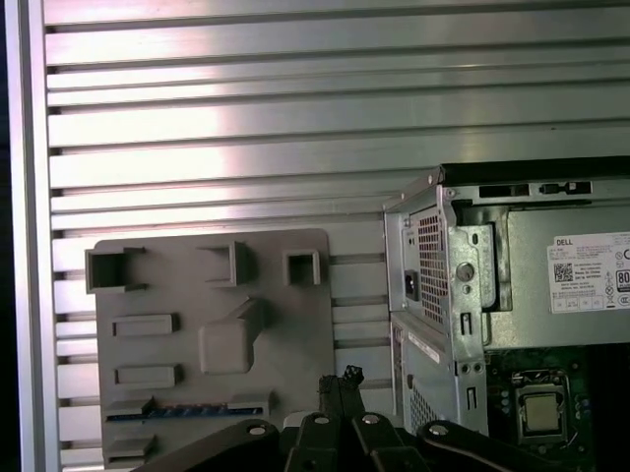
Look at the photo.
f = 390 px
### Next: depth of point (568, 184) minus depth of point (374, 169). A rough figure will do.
Around -17 cm, I think.

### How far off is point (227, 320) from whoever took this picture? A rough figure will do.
Estimated at 24 cm.

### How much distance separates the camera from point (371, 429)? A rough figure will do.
Roughly 11 cm.

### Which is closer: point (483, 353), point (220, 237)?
point (483, 353)

